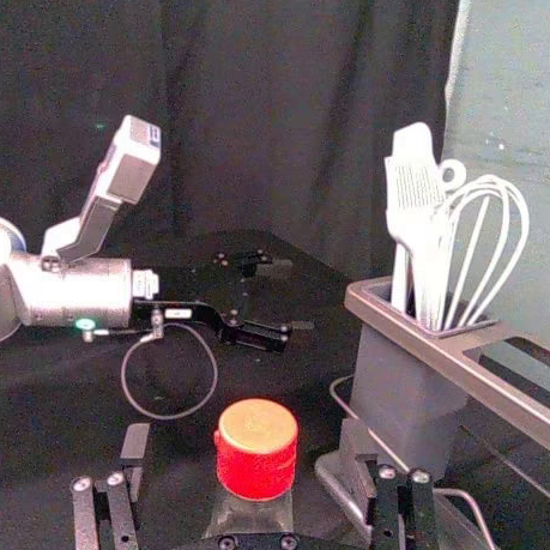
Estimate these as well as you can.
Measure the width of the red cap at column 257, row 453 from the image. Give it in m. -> 0.029 m
